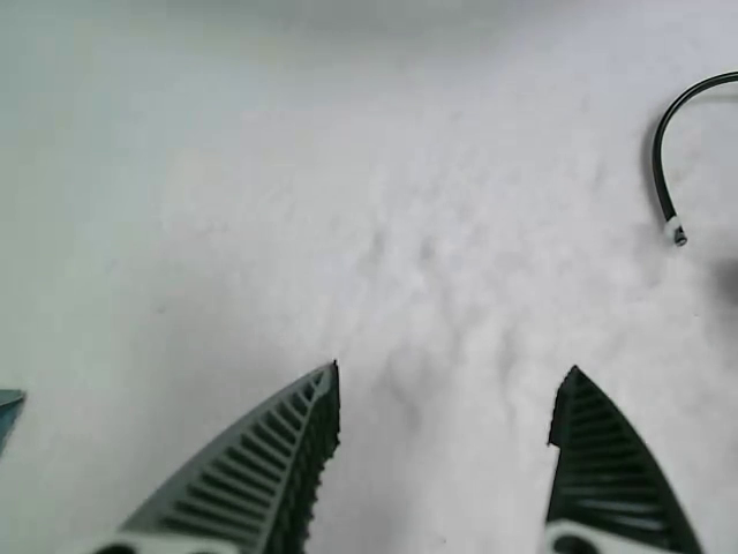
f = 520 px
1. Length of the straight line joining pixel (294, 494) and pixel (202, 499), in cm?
1.6 cm
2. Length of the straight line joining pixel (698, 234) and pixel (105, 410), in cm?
19.9 cm
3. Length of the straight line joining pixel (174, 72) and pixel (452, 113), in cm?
12.7 cm
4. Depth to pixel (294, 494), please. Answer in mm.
89 mm
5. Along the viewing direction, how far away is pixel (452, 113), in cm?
20.6 cm
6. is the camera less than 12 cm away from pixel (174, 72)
no
